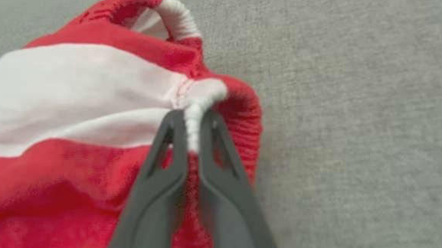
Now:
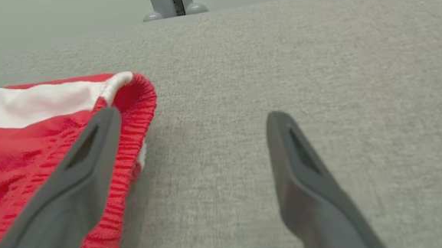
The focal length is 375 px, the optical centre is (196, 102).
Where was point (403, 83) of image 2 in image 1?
out of view
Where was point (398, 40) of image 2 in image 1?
out of view
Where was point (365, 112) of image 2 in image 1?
out of view
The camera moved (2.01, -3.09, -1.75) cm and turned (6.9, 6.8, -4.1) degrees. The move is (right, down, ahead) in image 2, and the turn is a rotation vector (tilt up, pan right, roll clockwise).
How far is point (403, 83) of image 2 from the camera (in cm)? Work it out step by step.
Match in image 1: out of view, so can't triangulate
Depth by eye: about 19.5 cm
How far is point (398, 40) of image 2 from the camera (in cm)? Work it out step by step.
Match in image 1: out of view, so can't triangulate
Depth by eye: about 22.7 cm
